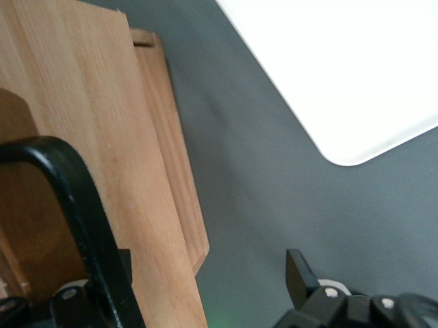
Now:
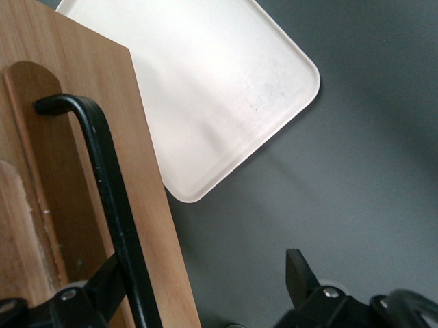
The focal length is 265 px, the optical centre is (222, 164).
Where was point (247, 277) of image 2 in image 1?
[394, 252]
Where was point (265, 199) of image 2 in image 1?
out of view
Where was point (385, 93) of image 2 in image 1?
out of view
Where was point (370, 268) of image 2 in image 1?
out of view
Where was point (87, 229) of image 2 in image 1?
moved
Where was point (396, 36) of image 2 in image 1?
out of view
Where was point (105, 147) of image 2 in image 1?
moved
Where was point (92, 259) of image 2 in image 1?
moved
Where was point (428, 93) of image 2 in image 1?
out of view
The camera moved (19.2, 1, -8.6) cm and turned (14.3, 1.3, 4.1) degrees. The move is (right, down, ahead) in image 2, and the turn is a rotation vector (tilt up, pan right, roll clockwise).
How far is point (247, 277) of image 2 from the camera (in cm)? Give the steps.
In image 1: (394, 252)
Lens distortion: small
With the camera's turn undone = (394, 252) rotated by (-14.3, -1.3, -4.1) degrees = (414, 317)
Disparity in x = 414 - 247 = 167 px
Pixels from centre = 414 - 222 = 192 px
Depth = (focal length * move right - pixels from centre * move ahead) / disparity = (265 * 19.2 - 192 * (-8.6)) / 167 = (5088 - (-1651.2)) / 167 = 6739.2 / 167 = 40.4 cm
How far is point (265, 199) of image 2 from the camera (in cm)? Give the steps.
In image 1: out of view, so can't triangulate
Depth: about 37.5 cm
